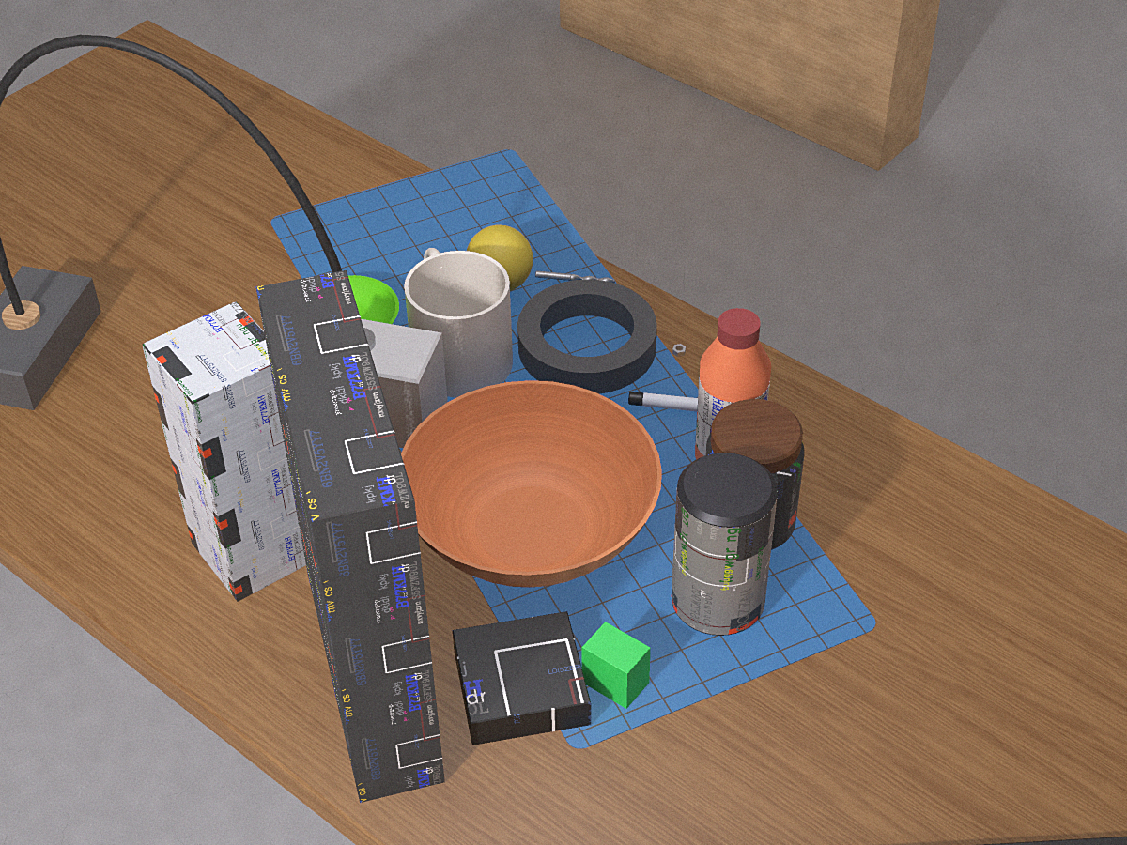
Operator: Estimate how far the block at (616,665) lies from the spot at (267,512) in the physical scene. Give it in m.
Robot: 0.264 meters.
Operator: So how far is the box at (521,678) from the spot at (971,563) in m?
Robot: 0.344 meters.
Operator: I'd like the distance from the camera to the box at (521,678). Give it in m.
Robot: 1.147 meters.
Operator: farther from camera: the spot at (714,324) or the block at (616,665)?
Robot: The spot at (714,324).
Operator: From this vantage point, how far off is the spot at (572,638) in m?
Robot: 1.170 meters.
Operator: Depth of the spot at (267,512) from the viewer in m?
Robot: 1.193 meters.
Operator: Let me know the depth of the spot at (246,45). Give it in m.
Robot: 3.058 meters.
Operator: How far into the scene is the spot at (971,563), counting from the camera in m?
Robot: 1.248 meters.
